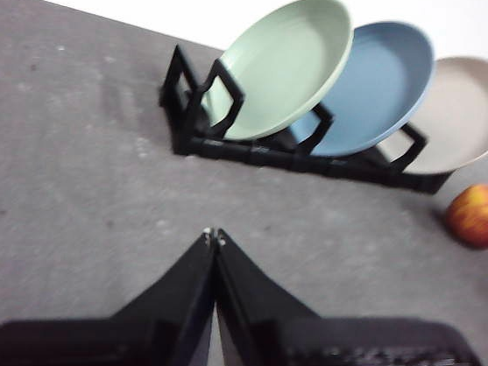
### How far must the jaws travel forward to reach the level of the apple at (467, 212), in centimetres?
30.4cm

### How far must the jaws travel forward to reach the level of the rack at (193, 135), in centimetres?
28.1cm

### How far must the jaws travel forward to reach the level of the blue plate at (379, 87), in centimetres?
37.2cm

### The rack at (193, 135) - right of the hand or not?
No

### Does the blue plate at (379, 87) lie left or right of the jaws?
Right

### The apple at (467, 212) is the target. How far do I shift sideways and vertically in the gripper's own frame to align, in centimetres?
Right: 29.7cm; down: 14.7cm

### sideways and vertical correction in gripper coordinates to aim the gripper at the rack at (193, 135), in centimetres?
Left: 2.2cm; down: 4.6cm

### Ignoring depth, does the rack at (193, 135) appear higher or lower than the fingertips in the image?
Higher

